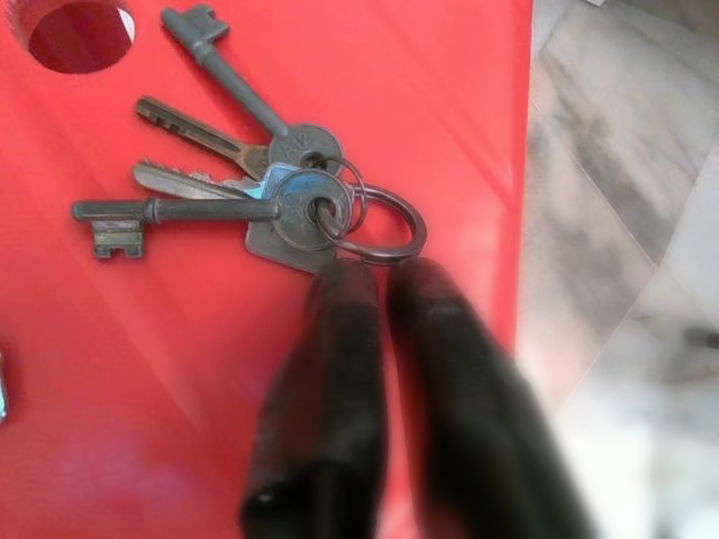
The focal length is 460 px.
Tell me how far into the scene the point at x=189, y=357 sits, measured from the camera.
98 mm
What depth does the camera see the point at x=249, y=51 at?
121 mm
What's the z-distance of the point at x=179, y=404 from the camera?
98 mm
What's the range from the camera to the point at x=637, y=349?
621 mm
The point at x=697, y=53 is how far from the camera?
790 mm
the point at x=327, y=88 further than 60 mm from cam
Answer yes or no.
yes
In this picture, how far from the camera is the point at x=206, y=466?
101 mm
